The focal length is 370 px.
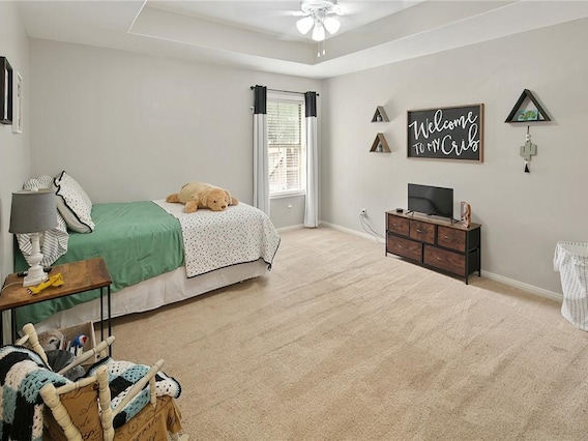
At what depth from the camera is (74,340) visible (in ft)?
7.30

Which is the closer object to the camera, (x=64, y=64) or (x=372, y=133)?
(x=64, y=64)

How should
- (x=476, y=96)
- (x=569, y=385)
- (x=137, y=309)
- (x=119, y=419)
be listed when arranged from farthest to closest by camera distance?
(x=476, y=96), (x=137, y=309), (x=569, y=385), (x=119, y=419)

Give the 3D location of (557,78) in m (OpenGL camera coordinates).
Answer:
(2.30, 1.24, -3.16)

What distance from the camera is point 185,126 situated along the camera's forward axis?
4792mm

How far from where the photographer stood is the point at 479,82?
12.4 ft

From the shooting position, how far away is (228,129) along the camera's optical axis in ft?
16.9

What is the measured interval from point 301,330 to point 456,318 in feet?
4.19

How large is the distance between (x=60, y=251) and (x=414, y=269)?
3.38 m

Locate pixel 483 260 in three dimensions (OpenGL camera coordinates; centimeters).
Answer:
(204, -43, -391)

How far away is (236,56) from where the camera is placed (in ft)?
14.6

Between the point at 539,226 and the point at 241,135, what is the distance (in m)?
3.79

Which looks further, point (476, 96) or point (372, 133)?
point (372, 133)

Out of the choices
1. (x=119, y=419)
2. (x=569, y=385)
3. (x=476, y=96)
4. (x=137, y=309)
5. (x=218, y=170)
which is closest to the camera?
(x=119, y=419)

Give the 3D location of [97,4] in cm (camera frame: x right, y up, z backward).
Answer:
(-150, 165, -289)

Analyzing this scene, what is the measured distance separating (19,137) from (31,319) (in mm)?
1429

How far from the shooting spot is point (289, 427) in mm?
1885

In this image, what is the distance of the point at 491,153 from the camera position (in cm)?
373

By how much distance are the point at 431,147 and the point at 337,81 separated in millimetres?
2087

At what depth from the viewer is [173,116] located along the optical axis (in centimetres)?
467

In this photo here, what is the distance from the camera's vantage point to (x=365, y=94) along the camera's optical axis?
5.19 metres

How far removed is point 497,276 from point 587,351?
1.36 m
